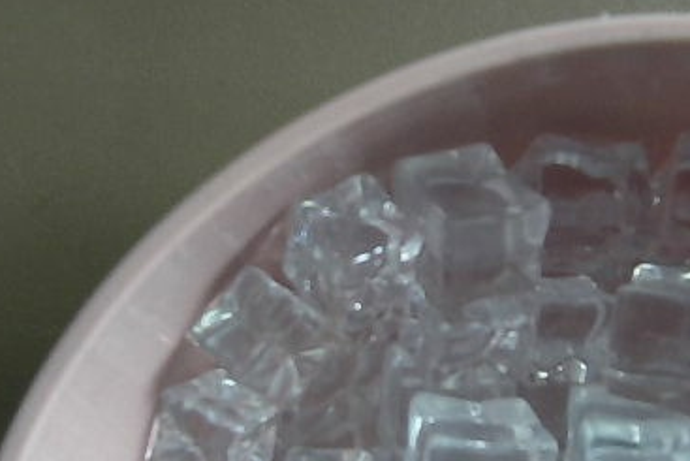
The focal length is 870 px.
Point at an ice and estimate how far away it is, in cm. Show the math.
Pixel: (482, 221)
Opposite edges: (455, 149), (499, 293)
Size in the image = sqrt((499 - 455)^2 + (293 - 149)^2) = 151 px
True size ≈ 2.8 cm
Depth = focal length * true size / size in the image = 870 * 2.8 / 151 = 16.1 cm
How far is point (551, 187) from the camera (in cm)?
16.7
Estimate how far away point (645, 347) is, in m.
0.168
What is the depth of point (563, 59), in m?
0.117
